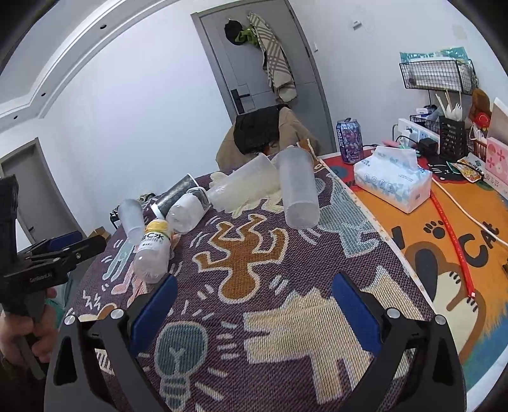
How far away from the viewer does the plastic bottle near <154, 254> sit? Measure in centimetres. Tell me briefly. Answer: The z-distance from the camera to the plastic bottle near <154, 254> is 28.8cm.
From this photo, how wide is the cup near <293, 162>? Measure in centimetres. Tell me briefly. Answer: The width across the cup near <293, 162> works out to 5.9cm.
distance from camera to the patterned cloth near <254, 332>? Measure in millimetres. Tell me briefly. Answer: The patterned cloth near <254, 332> has a depth from the camera of 186mm.
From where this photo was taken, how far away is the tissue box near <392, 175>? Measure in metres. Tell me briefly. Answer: The distance from the camera to the tissue box near <392, 175> is 0.259m.
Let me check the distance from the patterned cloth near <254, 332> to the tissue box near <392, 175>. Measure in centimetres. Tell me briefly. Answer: The distance of the patterned cloth near <254, 332> from the tissue box near <392, 175> is about 31.0cm.
